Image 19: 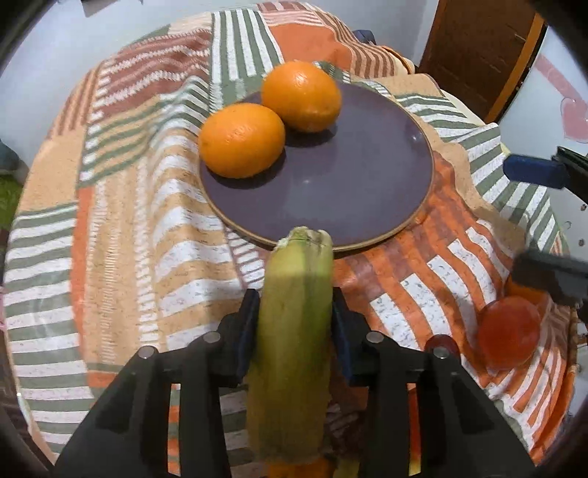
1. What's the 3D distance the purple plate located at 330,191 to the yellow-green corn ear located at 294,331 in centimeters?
Roughly 10.5 centimeters
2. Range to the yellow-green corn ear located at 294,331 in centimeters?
Roughly 8.4 centimeters
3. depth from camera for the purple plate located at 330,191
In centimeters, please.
Roughly 15.9 centimeters
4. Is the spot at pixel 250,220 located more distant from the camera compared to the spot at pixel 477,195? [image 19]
Nope
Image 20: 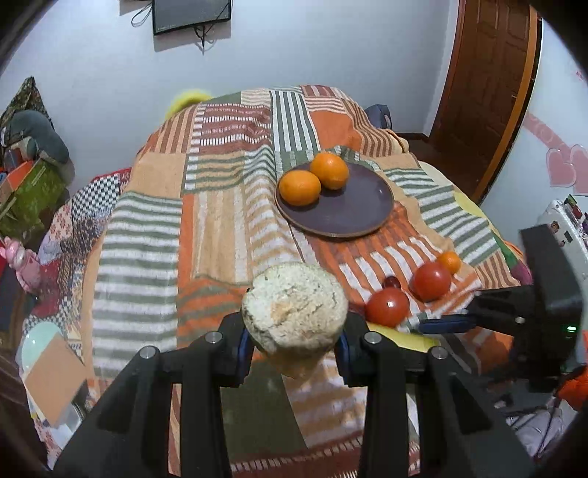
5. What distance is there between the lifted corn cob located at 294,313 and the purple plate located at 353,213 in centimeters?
Roughly 29.1 centimeters
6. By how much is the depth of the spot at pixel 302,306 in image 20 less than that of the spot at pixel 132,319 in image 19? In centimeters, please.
4.7 centimeters
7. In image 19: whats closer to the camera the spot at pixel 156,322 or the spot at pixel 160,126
The spot at pixel 156,322
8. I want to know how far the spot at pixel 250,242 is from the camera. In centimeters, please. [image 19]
Roughly 14.3 centimeters
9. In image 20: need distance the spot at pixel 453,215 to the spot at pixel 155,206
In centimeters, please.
Roughly 53.3 centimeters
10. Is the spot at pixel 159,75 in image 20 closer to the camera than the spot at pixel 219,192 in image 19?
Nope
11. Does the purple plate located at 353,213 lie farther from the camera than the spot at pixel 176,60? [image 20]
Nope
